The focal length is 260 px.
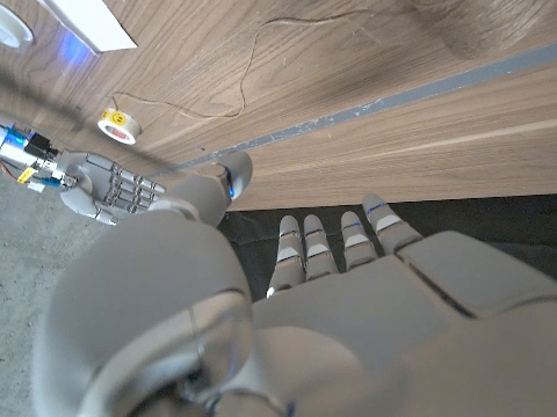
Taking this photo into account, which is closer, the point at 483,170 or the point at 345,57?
the point at 345,57

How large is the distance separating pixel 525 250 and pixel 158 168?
2.580ft

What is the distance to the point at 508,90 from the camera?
267 millimetres

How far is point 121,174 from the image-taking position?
566mm

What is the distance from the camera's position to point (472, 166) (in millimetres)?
382

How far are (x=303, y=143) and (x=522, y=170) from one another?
0.321 meters

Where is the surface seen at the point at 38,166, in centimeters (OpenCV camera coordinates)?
(-41.2, -6.7, 45.6)

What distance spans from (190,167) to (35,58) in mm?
305

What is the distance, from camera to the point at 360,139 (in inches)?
15.51

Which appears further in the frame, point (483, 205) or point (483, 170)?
point (483, 205)

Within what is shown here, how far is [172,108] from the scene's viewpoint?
0.445m

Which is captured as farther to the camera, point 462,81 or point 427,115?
point 427,115

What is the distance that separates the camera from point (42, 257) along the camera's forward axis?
838 millimetres

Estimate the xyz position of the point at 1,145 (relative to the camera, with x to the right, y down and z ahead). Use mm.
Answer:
(-440, -92, 424)

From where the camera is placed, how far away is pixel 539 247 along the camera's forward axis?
1.247 feet

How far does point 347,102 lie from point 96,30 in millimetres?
328

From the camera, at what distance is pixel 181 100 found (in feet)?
1.375

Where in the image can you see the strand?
(246,70)
